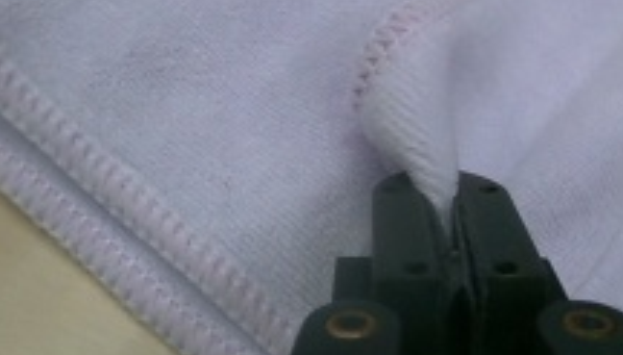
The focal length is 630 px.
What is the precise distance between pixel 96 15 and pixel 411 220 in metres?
0.074

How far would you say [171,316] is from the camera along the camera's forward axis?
0.323 ft

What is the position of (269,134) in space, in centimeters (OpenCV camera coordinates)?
(-0.8, -0.8, 12.3)

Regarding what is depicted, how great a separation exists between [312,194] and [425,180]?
0.021 meters

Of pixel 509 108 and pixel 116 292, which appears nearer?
pixel 116 292

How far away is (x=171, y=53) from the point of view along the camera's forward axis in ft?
0.410

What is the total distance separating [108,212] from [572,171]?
0.104m

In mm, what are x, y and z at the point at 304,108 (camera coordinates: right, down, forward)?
(-1, -14, 130)

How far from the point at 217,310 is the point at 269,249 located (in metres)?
0.013

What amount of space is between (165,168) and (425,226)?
47 mm

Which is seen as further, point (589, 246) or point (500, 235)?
point (589, 246)

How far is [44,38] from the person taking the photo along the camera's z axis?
11.6 cm

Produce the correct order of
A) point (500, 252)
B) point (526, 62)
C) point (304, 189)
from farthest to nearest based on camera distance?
point (526, 62) → point (304, 189) → point (500, 252)

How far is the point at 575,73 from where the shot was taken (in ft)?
0.537

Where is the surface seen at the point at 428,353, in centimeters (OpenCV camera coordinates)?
(1.5, 2.2, 7.7)

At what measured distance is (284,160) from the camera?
120 mm

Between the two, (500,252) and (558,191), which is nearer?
(500,252)

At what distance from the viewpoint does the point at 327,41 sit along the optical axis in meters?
0.142

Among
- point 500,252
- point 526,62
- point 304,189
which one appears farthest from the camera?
point 526,62

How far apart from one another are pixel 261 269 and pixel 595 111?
0.104m

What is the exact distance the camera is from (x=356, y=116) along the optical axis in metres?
0.128

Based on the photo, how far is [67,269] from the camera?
0.100 metres

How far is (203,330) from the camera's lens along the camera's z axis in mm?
98
